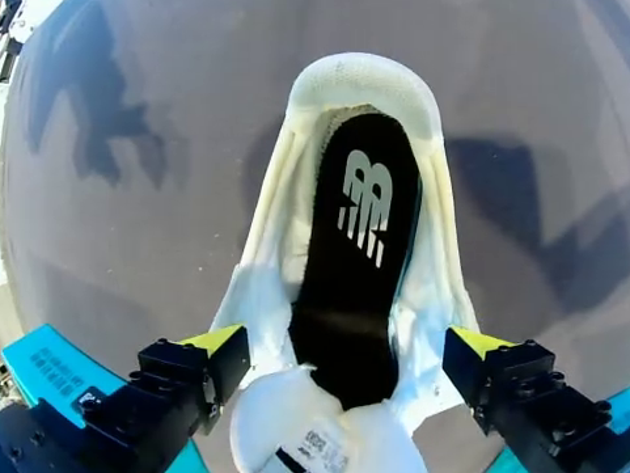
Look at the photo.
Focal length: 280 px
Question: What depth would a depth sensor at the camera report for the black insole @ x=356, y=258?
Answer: 15 cm

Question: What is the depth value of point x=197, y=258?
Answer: 21 cm

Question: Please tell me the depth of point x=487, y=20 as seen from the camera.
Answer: 14 cm

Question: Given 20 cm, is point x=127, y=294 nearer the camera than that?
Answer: nope

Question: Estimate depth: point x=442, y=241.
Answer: 10 cm

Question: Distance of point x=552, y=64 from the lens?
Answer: 13 cm

